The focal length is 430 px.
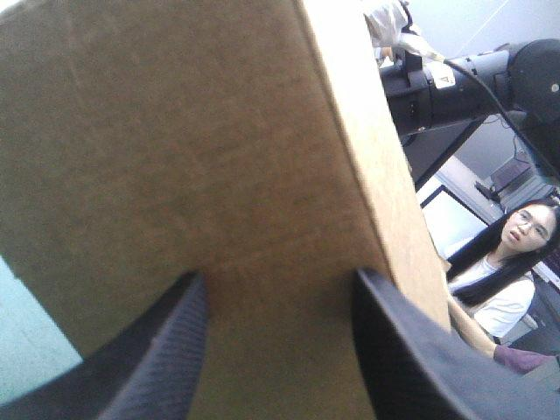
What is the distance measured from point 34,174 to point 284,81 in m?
0.07

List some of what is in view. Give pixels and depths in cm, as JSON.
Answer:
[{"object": "wall", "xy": [483, 31], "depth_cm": 171.5}]

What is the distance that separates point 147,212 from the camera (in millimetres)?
115

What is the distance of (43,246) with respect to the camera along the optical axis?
0.401 feet

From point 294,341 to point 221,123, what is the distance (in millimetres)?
66

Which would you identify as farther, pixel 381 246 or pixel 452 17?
pixel 452 17

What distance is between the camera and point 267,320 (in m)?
0.12

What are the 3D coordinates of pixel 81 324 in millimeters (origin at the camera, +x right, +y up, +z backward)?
(-59, -41, -132)

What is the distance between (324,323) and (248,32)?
8.0 cm

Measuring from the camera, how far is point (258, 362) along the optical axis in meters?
0.13

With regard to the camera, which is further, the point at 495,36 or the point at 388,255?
the point at 495,36

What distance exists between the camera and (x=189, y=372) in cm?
10.0

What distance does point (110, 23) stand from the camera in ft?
0.32

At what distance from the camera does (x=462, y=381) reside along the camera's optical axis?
0.221 ft

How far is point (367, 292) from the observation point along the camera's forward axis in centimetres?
10.3

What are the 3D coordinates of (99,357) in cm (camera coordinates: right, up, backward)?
(-3.1, -3.0, -7.7)

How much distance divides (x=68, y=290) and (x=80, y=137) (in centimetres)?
4.8

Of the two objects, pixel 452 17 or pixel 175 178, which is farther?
pixel 452 17
